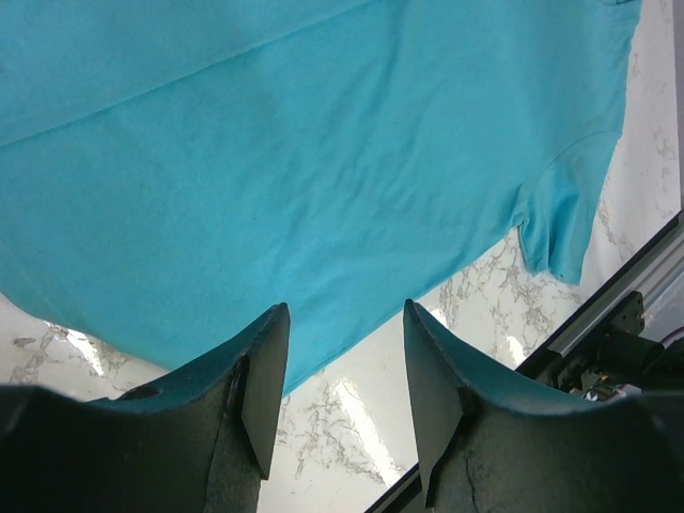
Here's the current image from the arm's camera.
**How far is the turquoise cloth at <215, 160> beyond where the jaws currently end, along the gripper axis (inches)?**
5.5

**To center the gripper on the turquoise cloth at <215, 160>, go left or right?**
left

